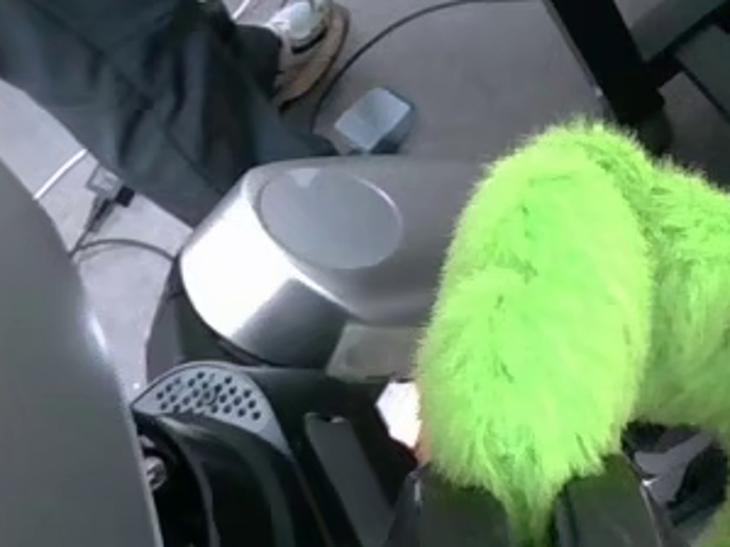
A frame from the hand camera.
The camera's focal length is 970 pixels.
**Question:** I want to know how far the green plush charm located at (x=672, y=360) is from the camera.
**Answer:** Roughly 115 millimeters.

**Question:** The spot at pixel (x=374, y=255) — depth?
**Answer:** Roughly 379 millimeters.

**Question:** Depth to the spot at pixel (x=621, y=416), please.
**Answer:** Roughly 86 millimeters.

**Question:** Would you say the spot at pixel (x=179, y=338) lies more than 300 millimeters from where the camera is? (Y/N)
**Answer:** Y.

**Question:** I'd like the distance from the camera to the spot at pixel (x=548, y=362).
**Answer:** Roughly 83 millimeters.

**Question:** Is the spot at pixel (x=662, y=311) nearer than 64 millimeters to the camera or not? (Y/N)
**Answer:** N.

